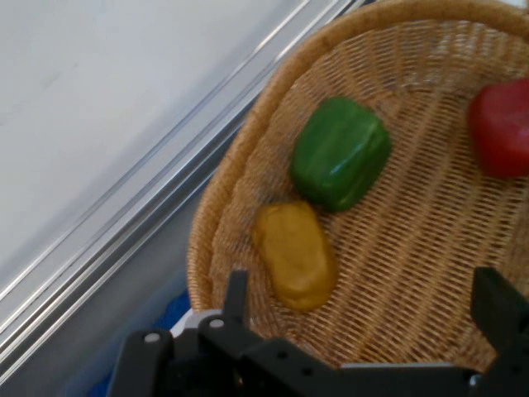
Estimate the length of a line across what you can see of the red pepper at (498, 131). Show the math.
Physical span ≈ 6.8 cm
Edges: (498, 84), (498, 176)
Span in pixels = 176 - 84 = 92 px
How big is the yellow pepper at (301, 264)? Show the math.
Physical span ≈ 8.5 cm
Edges: (275, 204), (319, 306)
Span in pixels = sqrt((319 - 275)^2 + (306 - 204)^2) = 111 px
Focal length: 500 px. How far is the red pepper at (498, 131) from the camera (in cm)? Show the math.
Depth = focal length * physical span / span in pixels = 500 * 6.8 / 92 = 37.0 cm
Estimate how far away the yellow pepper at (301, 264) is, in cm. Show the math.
Depth = focal length * physical span / span in pixels = 500 * 8.5 / 111 = 38.3 cm
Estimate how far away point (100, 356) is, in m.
0.648
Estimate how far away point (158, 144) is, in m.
0.564
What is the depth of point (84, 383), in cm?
65.6
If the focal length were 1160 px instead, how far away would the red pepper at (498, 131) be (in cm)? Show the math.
Depth = focal length * physical span / span in pixels = 1160 * 6.8 / 92 = 85.7 cm
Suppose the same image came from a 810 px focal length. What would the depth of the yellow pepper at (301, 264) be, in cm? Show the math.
Depth = focal length * physical span / span in pixels = 810 * 8.5 / 111 = 62.0 cm
